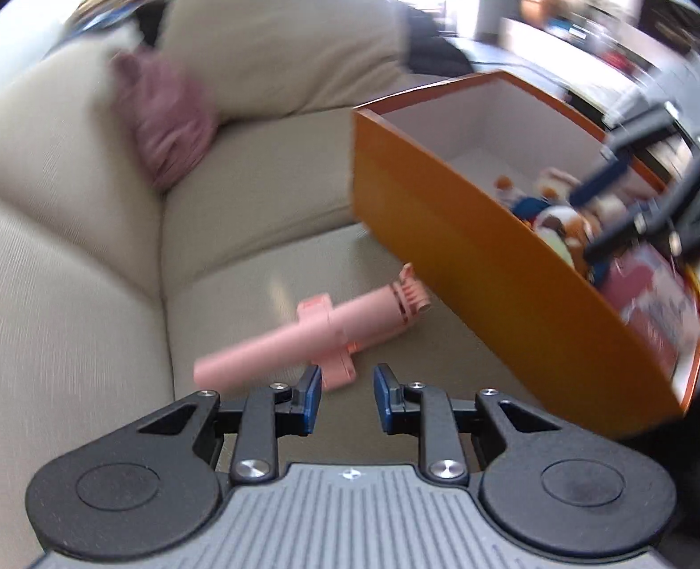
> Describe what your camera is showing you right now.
Your open gripper is facing a light-coloured sofa with a pink stick-shaped gadget on it, beside an orange-sided box holding plush toys, with a crumpled pinkish cloth further back.
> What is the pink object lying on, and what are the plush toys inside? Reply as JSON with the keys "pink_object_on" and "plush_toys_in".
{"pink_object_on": "sofa", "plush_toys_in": "box"}
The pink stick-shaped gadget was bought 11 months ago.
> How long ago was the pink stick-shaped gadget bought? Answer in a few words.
11 months ago
> Okay, the surface at (x=240, y=283) versus the pink stick-shaped gadget @ (x=314, y=338): which one's closer to the camera?
The pink stick-shaped gadget @ (x=314, y=338)
> Please give distance of the pink stick-shaped gadget @ (x=314, y=338) from the surface at (x=168, y=170). Round it.
13in
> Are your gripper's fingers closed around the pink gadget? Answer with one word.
No
